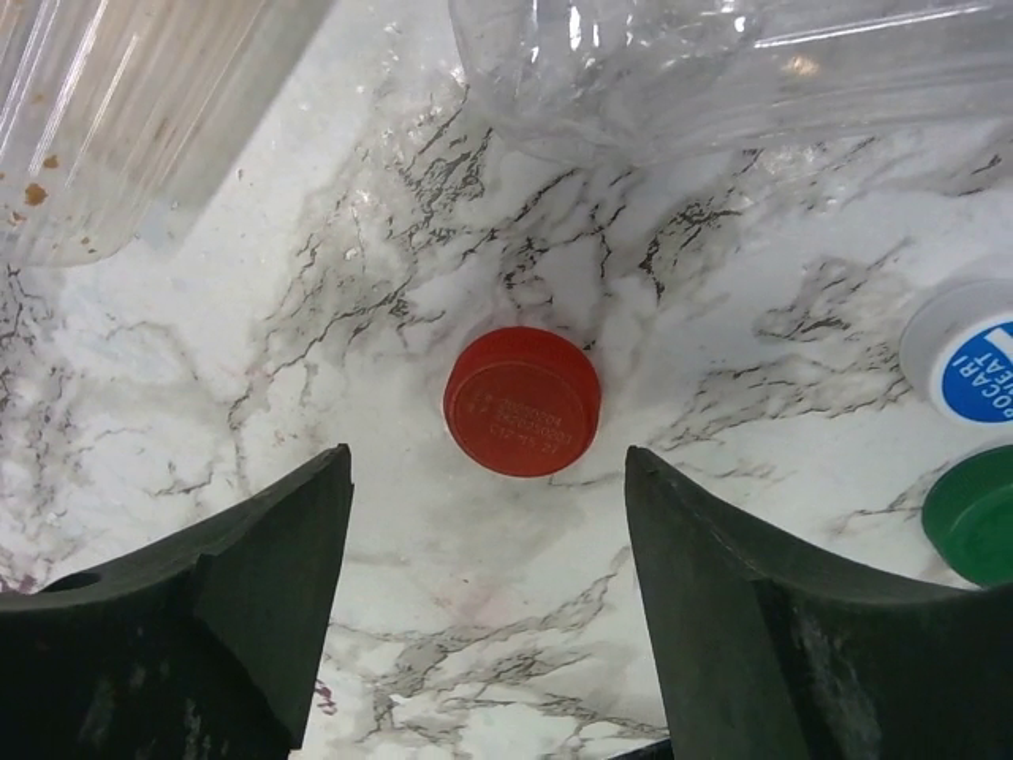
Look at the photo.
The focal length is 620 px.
Q1. If the red cap seen at [523, 399] and the green cap seen at [969, 507] swapped places, which way would the green cap seen at [969, 507] have to move across the image, right or left?
Options: left | right
A1. left

Q2. If the camera image is displayed rotated a half-turn, which side, right or left, would the green cap seen at [969, 507] be on relative to the red cap seen at [523, 399]?
Options: right | left
A2. left

